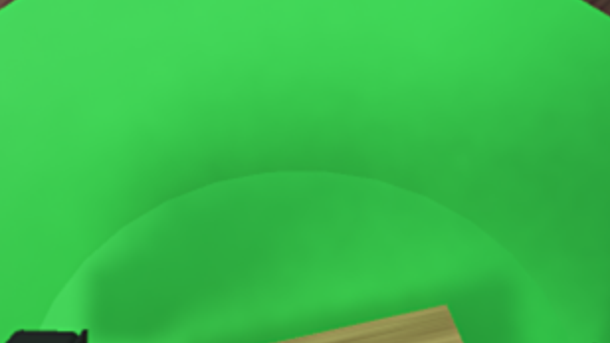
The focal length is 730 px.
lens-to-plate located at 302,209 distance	163 millimeters.
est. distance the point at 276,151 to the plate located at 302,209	14 millimeters.
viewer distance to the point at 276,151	158 millimeters.
